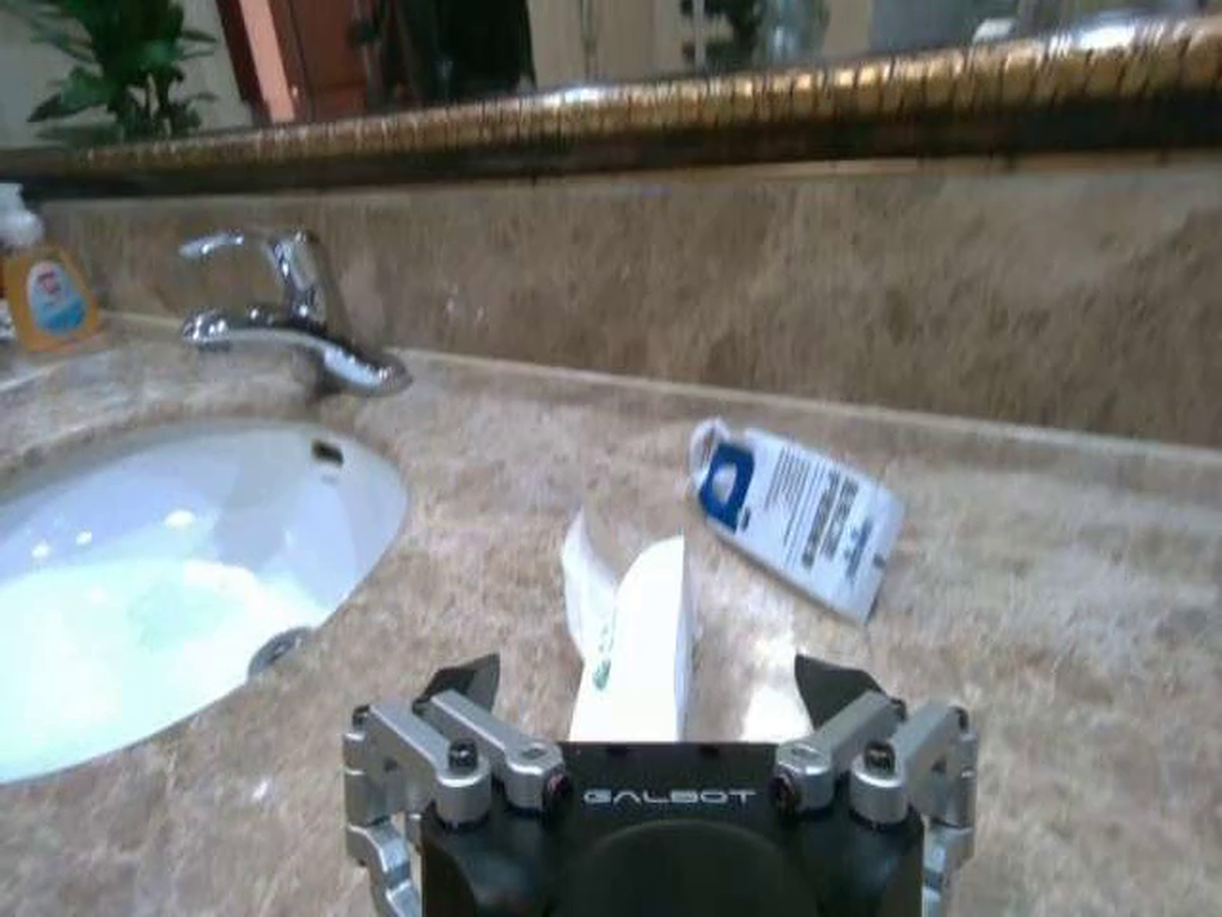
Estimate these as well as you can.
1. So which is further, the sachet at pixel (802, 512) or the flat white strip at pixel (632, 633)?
sachet
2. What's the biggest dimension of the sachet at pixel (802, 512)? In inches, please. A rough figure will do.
5
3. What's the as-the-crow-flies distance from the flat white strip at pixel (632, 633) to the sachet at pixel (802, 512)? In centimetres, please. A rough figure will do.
12
